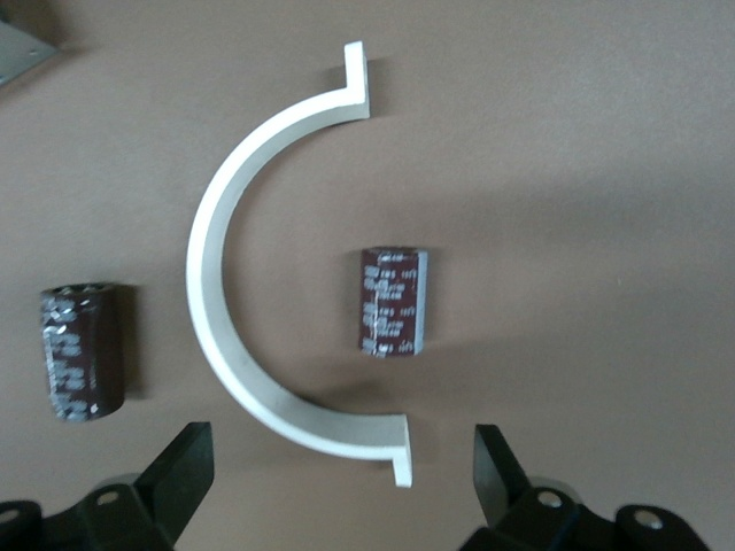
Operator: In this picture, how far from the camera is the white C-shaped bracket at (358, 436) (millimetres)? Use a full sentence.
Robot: The distance from the camera to the white C-shaped bracket at (358, 436) is 214 mm.
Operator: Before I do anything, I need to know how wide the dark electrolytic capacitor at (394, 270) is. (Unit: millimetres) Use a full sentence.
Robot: From the image, the width of the dark electrolytic capacitor at (394, 270) is estimated at 28 mm.
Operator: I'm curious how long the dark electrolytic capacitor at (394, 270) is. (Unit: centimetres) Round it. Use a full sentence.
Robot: Lengthwise, the dark electrolytic capacitor at (394, 270) comes in at around 5 cm.
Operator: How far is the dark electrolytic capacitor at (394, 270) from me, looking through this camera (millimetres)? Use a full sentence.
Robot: Looking through the camera, the dark electrolytic capacitor at (394, 270) is about 189 mm away.
